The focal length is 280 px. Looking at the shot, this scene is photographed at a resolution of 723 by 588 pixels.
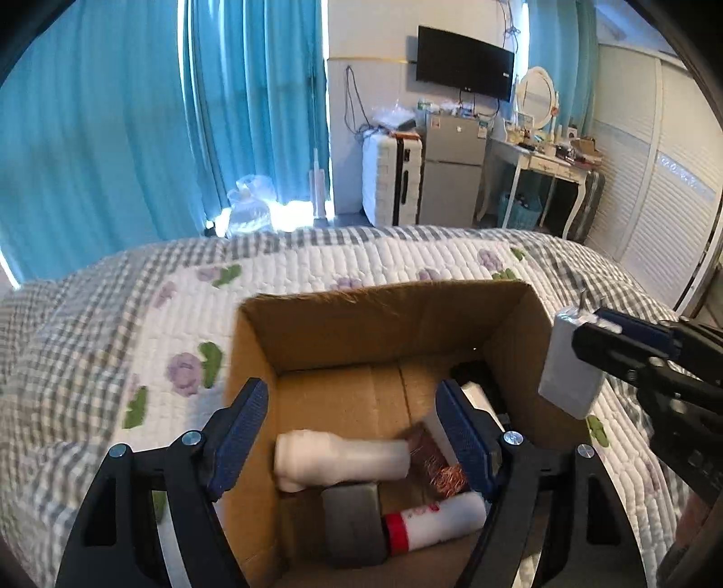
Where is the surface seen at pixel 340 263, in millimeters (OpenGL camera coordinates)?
(-12, 56, -336)

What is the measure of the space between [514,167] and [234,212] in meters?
1.715

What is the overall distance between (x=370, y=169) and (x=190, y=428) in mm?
1647

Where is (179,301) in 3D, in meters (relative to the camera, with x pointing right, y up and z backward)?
(-0.205, 0.010, -0.288)

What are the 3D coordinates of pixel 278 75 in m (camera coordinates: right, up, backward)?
(-0.472, 1.531, -1.288)

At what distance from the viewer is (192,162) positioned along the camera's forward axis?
4.763 ft

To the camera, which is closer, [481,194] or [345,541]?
[345,541]

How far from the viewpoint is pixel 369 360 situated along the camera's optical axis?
249 mm

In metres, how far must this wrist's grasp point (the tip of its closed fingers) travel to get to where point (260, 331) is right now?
0.086

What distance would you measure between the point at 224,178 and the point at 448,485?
7.036ft

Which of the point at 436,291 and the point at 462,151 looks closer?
the point at 436,291

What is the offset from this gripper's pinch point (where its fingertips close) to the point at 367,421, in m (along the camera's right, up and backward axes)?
(0.015, -0.061, -0.095)

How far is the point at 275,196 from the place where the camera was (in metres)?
1.761

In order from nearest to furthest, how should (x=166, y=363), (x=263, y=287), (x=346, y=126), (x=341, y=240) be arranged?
(x=166, y=363), (x=263, y=287), (x=341, y=240), (x=346, y=126)

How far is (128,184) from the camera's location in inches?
32.85

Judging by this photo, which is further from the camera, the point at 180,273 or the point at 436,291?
the point at 180,273

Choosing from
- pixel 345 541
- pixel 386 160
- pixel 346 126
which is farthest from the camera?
pixel 346 126

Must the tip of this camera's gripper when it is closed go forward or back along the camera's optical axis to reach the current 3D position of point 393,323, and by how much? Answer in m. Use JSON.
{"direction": "forward", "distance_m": 0.076}

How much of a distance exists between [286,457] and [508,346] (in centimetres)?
20.2

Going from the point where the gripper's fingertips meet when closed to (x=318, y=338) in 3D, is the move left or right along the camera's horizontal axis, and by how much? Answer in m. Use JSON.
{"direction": "left", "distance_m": 0.024}

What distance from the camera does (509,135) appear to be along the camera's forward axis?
135.2cm

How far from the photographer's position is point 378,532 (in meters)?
0.142

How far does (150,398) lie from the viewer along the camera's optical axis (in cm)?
20.5

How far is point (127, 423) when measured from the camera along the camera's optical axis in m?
0.179

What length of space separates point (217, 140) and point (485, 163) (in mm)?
1887

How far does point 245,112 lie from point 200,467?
81.50 inches

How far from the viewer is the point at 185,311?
11.03 inches
